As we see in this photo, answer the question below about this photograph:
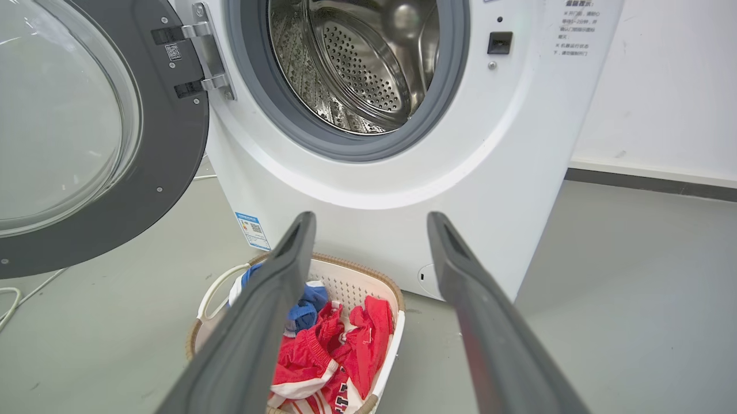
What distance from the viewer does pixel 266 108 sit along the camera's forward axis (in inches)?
18.47

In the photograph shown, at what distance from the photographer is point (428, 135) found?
0.388 meters

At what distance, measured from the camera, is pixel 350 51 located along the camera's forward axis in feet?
2.373

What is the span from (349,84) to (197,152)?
1.482ft

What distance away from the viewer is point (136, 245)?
83.2 centimetres

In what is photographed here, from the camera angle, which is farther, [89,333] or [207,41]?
[89,333]

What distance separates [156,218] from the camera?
466 mm

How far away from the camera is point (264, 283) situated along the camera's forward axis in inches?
3.10

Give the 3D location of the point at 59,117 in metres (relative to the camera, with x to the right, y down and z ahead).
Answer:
(-0.385, -0.107, 0.339)

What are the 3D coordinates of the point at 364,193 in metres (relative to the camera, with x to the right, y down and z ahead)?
(-0.003, -0.016, 0.486)

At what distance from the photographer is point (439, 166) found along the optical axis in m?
0.404

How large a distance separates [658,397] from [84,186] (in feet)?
3.017

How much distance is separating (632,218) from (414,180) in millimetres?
711

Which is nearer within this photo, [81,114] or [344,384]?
[81,114]

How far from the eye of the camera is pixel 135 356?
1.815ft

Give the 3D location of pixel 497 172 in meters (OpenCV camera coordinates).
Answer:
(0.166, -0.038, 0.360)

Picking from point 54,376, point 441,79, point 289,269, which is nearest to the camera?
point 289,269

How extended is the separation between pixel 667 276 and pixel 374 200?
2.201 ft

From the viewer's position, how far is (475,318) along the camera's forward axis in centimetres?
7.1

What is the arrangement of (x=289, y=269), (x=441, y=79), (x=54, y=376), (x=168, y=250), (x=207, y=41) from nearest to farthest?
(x=289, y=269), (x=441, y=79), (x=207, y=41), (x=54, y=376), (x=168, y=250)

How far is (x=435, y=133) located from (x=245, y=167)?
0.364m

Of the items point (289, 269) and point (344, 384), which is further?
point (344, 384)

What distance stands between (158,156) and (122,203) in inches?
3.53
